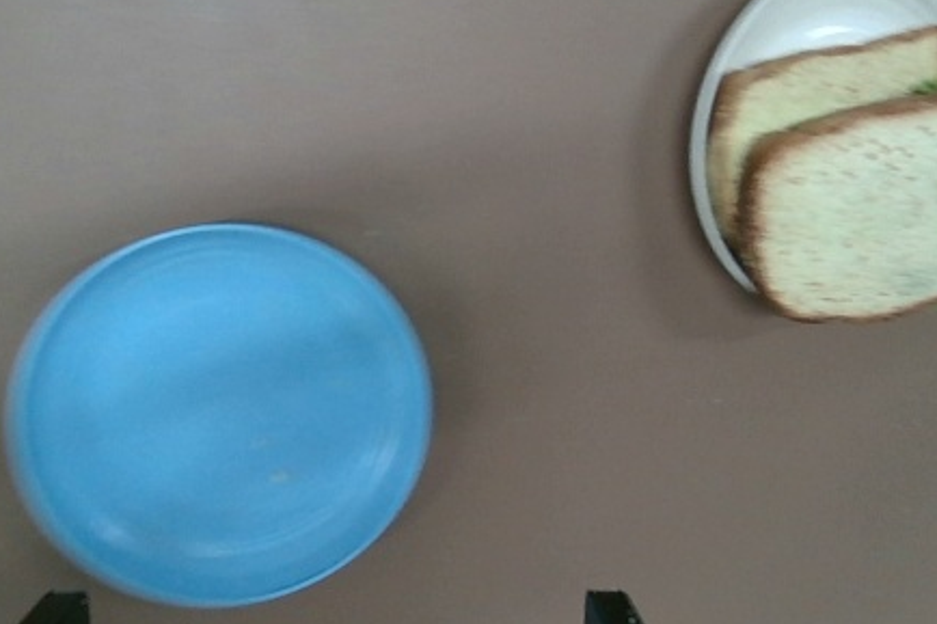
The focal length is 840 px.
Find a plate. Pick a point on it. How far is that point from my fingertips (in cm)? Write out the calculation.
Where the fingertips would meet: pixel (341, 608), depth ≈ 16.4 cm
Plate: pixel (221, 389), depth ≈ 42.2 cm
Forward = object depth - fingertip depth = 42.2 - 16.4 = 25.8 cm
Right of the fingertips ≈ -7.6 cm
Down from the fingertips ≈ -1.3 cm
Straight-line distance = sqrt(forward^2 + right^2 + down^2) = sqrt(25.8^2 + (-7.6)^2 + (-1.3)^2) = 26.9 cm
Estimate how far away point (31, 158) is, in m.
0.386
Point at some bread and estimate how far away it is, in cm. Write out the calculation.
Position in the image: (884, 208)
Opposite edges: (874, 105), (910, 307)
Apparent span = sqrt((910 - 874)^2 + (307 - 105)^2) = 205 px
Physical span ≈ 10.7 cm
Depth = focal length * physical span / apparent span = 840 * 10.7 / 205 = 43.8 cm
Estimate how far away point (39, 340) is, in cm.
38.1
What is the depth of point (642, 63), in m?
0.435
